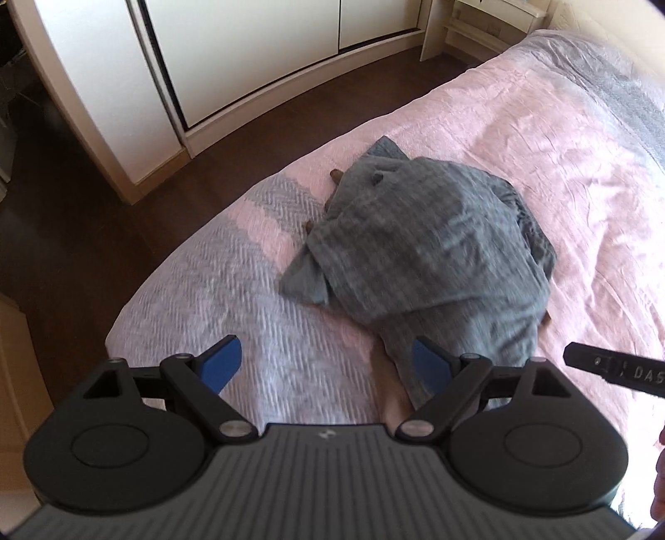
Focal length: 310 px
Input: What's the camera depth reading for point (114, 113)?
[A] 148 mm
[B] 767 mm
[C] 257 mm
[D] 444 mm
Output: [B] 767 mm
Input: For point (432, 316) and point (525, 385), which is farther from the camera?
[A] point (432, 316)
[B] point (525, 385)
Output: [A] point (432, 316)
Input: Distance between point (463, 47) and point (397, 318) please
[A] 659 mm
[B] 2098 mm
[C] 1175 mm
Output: [B] 2098 mm
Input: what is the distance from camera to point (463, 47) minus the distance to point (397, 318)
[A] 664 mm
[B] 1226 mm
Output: [B] 1226 mm
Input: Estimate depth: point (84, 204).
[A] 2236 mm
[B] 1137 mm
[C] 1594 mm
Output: [B] 1137 mm
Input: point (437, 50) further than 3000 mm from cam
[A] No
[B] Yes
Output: [A] No
